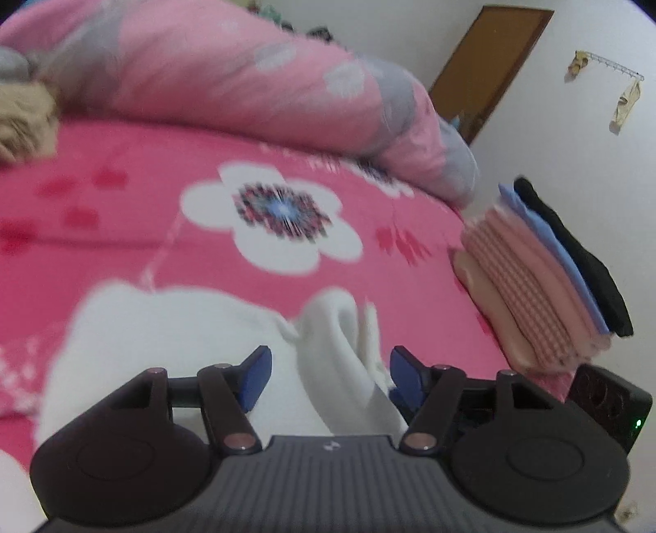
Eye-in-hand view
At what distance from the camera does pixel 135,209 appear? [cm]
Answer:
Pixel 135,209 sits about 26.2 cm away.
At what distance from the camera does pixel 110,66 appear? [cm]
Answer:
Pixel 110,66 sits about 28.0 cm away.
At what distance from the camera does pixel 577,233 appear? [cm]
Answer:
Pixel 577,233 sits about 103.3 cm away.
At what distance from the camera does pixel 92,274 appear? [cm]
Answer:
Pixel 92,274 sits about 19.0 cm away.
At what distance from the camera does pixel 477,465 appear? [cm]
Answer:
Pixel 477,465 sits about 5.0 cm away.
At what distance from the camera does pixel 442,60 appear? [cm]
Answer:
Pixel 442,60 sits about 203.8 cm away.
